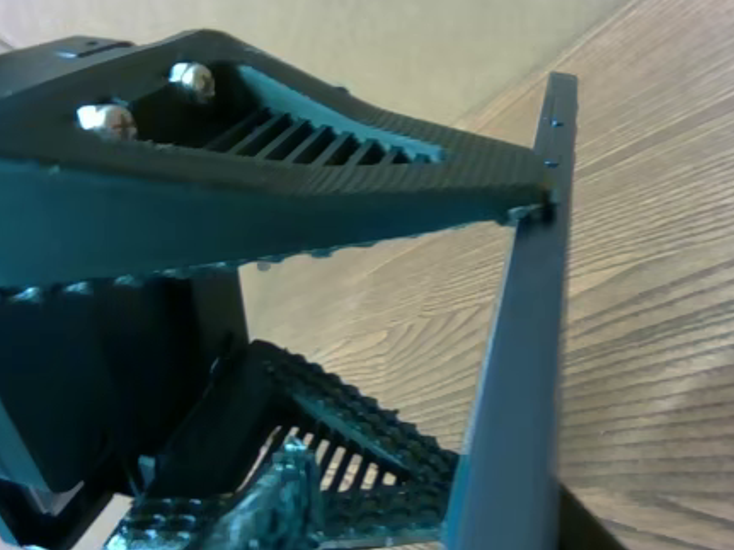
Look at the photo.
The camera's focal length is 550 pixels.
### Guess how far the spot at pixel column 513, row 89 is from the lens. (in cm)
~52.2 cm

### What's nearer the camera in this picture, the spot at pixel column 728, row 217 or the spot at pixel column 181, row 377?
the spot at pixel column 181, row 377

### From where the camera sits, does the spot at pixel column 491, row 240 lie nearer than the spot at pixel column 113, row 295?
no

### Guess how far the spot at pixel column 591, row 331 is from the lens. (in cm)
~29.6 cm

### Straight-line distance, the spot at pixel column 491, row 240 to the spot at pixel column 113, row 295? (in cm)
~35.1 cm

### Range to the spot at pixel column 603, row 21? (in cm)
~43.8 cm

